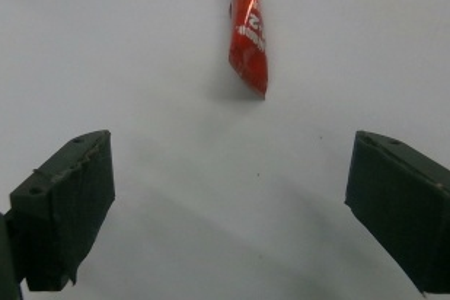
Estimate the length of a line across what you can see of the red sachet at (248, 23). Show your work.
Real size ≈ 1.4 cm
Edge pixels: (231, 24), (262, 23)
Size in pixels = √((262 − 231)² + (24 − 23)²) = 31 px
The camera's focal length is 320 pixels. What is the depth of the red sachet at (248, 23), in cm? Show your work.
Distance = focal length × real size / size in pixels = 320 × 1.4 / 31 = 14.5 cm
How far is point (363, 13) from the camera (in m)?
0.170
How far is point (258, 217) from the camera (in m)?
0.117
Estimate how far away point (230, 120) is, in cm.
13.6
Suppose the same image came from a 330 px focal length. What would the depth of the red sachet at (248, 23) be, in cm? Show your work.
Distance = focal length × real size / size in pixels = 330 × 1.4 / 31 = 14.9 cm
